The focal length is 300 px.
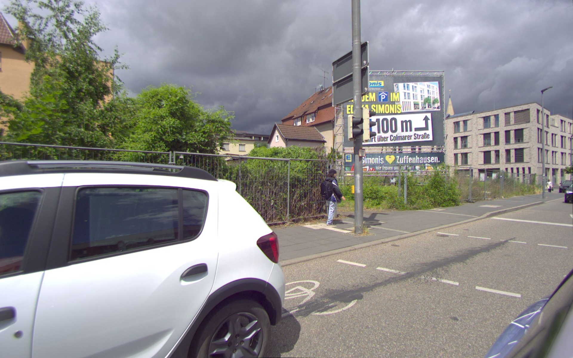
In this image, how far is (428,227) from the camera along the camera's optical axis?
8.47 m

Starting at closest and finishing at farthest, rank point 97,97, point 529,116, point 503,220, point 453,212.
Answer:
point 97,97 < point 503,220 < point 453,212 < point 529,116

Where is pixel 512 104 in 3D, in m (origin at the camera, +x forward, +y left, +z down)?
(54.15, -41.97, -12.51)

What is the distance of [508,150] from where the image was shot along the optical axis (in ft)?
180

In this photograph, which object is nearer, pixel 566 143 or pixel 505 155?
pixel 505 155

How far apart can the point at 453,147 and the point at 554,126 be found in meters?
17.8

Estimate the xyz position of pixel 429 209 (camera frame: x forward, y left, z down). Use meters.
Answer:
(12.68, -6.31, 1.41)

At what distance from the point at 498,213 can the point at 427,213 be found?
10.7 feet

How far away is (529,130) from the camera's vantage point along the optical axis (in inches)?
2045

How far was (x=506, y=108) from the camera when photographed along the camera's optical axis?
181 ft

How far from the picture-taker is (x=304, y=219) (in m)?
9.59

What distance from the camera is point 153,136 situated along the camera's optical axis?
24.2 ft

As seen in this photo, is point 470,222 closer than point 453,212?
Yes

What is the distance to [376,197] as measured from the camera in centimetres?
1473

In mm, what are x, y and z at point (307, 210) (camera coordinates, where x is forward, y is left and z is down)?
(9727, -823, 1099)

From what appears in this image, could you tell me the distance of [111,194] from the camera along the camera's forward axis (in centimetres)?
179

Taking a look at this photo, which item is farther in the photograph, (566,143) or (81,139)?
(566,143)

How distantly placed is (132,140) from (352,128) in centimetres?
604

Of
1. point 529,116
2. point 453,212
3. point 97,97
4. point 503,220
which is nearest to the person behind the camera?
point 97,97

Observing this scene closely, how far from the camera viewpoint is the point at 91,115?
25.1 feet

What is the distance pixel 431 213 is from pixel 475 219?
5.12 ft

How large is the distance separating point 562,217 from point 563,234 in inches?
173

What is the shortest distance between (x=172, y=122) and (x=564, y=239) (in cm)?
1004
